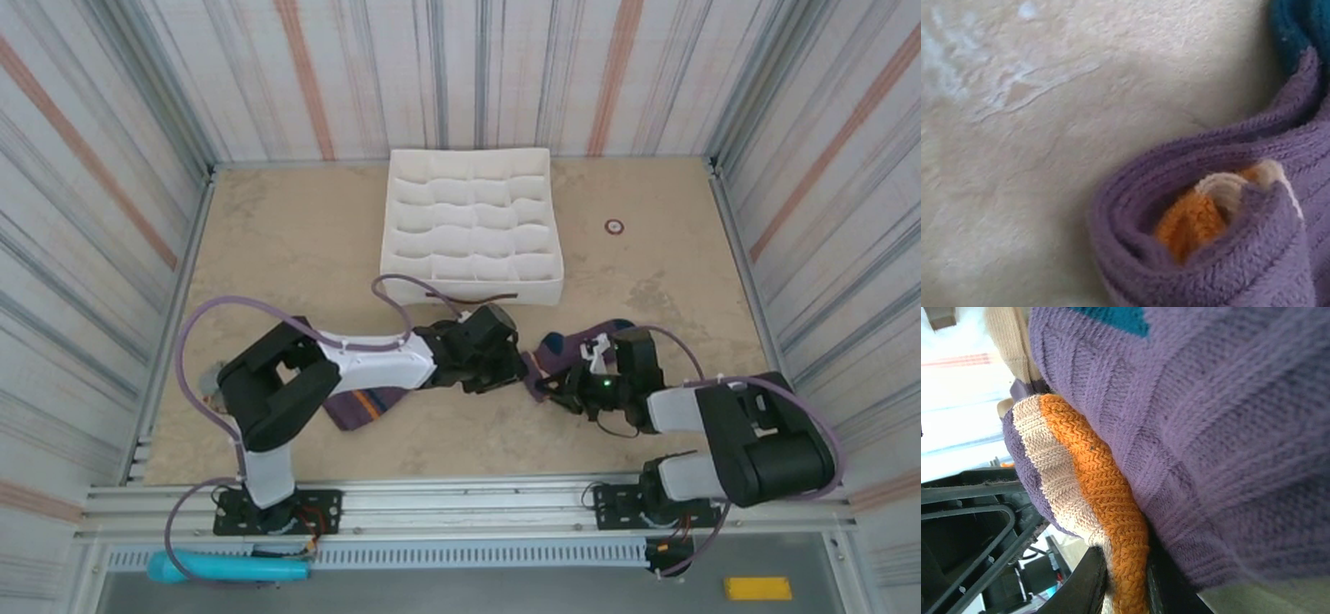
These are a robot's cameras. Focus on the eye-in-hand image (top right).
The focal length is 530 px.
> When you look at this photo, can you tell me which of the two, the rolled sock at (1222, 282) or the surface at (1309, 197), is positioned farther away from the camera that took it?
the surface at (1309, 197)
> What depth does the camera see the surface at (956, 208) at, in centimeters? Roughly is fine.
9 centimeters
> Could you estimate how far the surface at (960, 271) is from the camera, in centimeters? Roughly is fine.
9 centimeters
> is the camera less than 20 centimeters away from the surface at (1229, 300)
yes
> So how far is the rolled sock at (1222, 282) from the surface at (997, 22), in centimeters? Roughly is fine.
6 centimeters
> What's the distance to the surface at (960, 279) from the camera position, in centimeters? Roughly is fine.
9 centimeters
